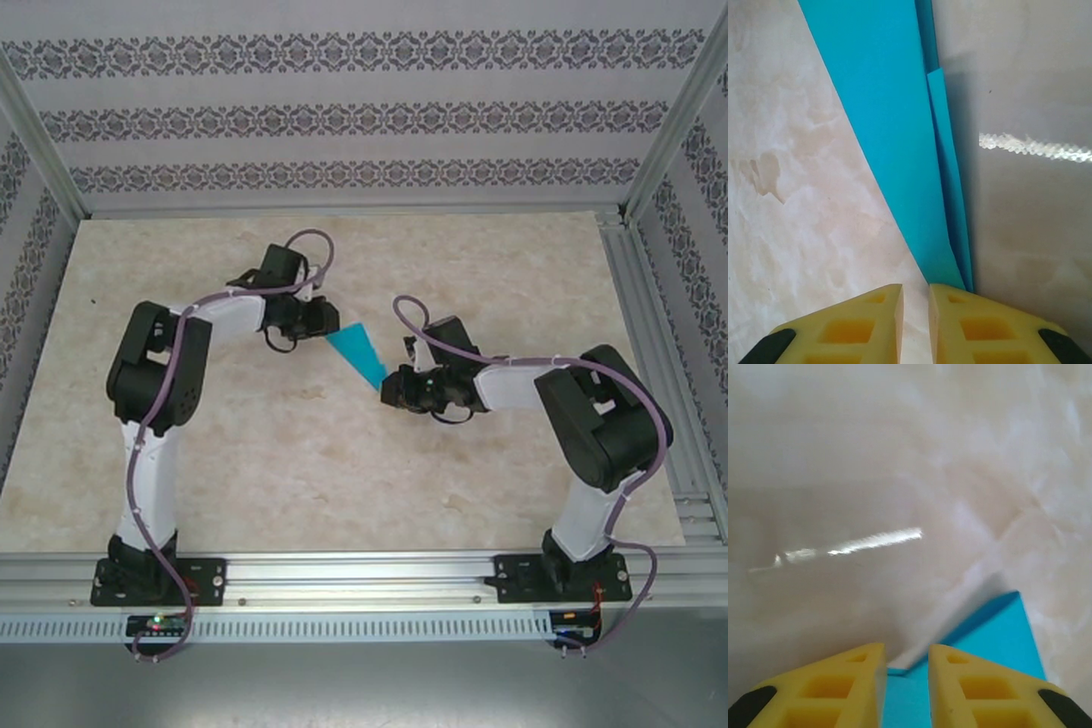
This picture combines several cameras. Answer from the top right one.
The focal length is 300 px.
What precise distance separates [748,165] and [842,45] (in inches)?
4.99

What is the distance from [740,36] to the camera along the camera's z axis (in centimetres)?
17.3

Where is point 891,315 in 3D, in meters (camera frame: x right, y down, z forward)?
(-0.004, 0.031, 0.070)

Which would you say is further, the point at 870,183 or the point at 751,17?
the point at 751,17

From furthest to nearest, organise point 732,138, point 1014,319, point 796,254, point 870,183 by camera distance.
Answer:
point 732,138 > point 796,254 > point 870,183 > point 1014,319

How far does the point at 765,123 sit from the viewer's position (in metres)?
0.163

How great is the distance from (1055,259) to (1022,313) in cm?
1.5

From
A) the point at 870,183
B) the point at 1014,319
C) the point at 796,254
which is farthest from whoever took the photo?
the point at 796,254

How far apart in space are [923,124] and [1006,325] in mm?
53

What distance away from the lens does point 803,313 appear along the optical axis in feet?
0.522

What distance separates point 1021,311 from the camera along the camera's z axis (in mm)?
70

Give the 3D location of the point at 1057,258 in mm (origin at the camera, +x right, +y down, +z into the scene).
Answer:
(34, 18, 68)

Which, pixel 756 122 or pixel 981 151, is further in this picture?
pixel 756 122

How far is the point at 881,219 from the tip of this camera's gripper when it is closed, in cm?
3.0

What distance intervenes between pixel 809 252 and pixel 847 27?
0.103 m

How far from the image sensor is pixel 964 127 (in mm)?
81

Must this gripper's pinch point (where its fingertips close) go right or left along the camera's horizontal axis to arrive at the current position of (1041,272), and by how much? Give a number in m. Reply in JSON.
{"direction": "right", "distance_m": 0.029}

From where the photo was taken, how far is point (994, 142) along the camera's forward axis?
0.075m

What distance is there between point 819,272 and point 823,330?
3.26 inches

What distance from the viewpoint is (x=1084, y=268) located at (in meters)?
0.064

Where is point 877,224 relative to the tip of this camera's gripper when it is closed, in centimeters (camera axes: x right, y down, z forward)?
(-1.5, -2.1, 1.7)

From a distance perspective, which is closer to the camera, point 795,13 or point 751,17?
point 795,13

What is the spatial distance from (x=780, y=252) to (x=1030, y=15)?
6.41 inches

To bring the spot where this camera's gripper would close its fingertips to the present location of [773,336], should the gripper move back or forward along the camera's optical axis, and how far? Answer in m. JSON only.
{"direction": "back", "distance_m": 0.032}

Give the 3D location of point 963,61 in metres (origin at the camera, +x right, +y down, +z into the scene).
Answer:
(0.014, -0.032, 0.078)

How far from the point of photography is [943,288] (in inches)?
3.30

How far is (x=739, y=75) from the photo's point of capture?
0.591 ft
